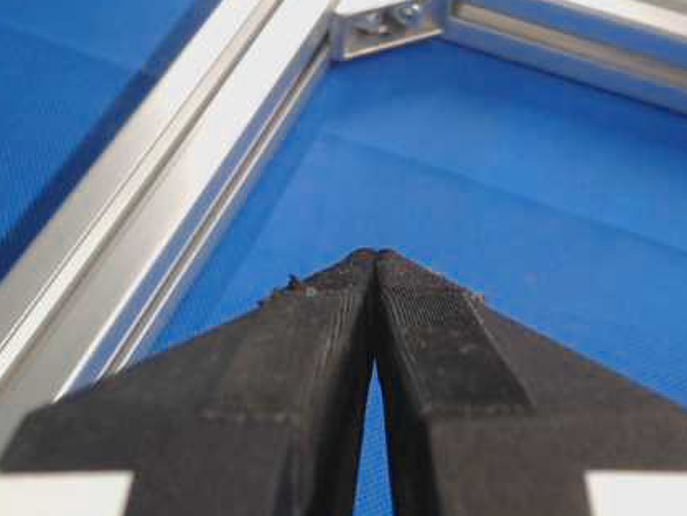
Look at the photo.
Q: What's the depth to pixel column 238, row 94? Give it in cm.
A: about 27.7 cm
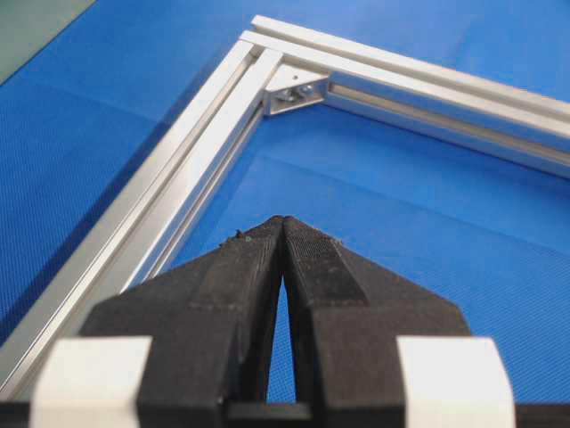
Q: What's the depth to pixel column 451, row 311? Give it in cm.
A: about 7.3 cm
